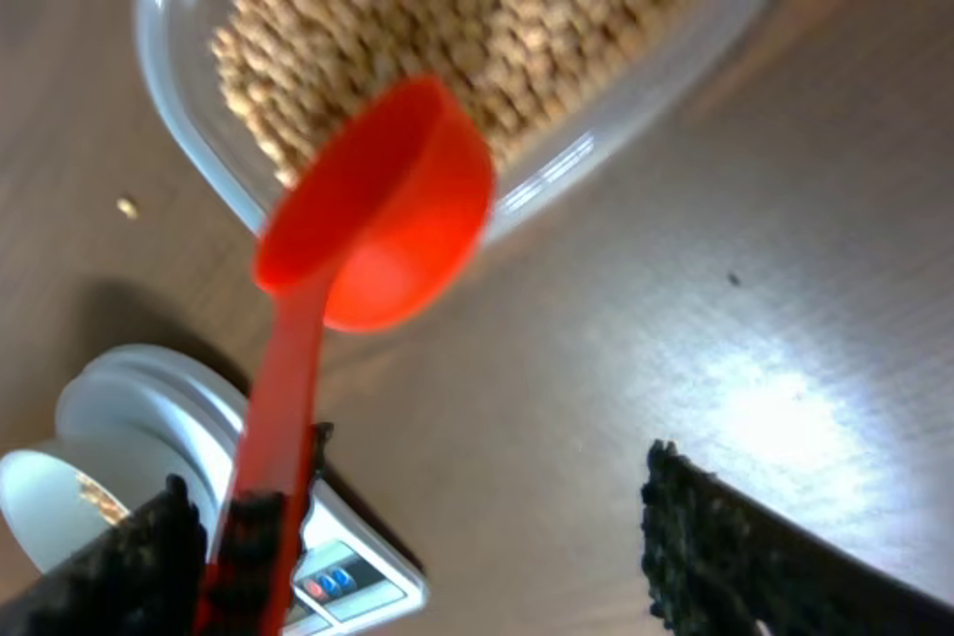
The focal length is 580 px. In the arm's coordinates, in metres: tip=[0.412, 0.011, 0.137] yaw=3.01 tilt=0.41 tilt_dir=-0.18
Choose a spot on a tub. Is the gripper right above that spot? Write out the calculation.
Tub: pixel (172, 71)
Going straight down, the gripper lands at: (559, 264)
Error right in the image ≈ -0.106 m
Error up in the image ≈ 0.069 m
Image right, in the arm's axes = (cos(yaw), sin(yaw)) = (cos(3.01), sin(3.01)) = (-0.991, 0.131)
Image up, in the arm's axes = (-sin(yaw), cos(yaw)) = (-0.131, -0.991)
Move = error right × image right + error up × image up = -0.106 × (-0.991, 0.131) + 0.069 × (-0.131, -0.991) = (0.096, -0.082) m
Target = tip + move = (0.412, 0.011) + (0.096, -0.082) = (0.508, -0.071) m
Length of the move = √(0.096² + (-0.082)²) = 0.126 m
Lined up (within 0.02 m)? 0.126 ≥ 0.02, so no
